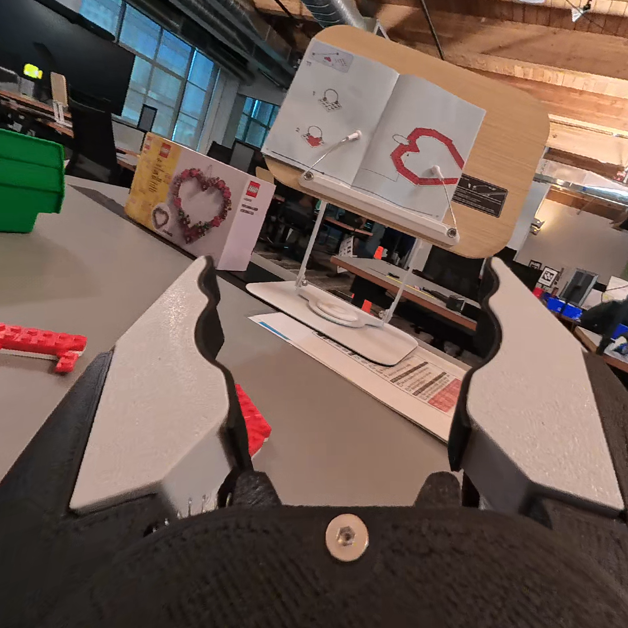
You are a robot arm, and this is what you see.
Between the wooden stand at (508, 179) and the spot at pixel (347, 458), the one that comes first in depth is the spot at pixel (347, 458).
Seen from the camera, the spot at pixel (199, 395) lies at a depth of eighty millimetres.
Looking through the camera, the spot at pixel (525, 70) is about four thousand two hundred seventy-three millimetres away.
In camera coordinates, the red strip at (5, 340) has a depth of two hundred thirty-five millimetres.
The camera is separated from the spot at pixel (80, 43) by four thousand nine hundred eleven millimetres.
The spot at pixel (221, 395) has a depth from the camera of eighty millimetres.
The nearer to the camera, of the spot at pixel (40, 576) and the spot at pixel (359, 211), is the spot at pixel (40, 576).
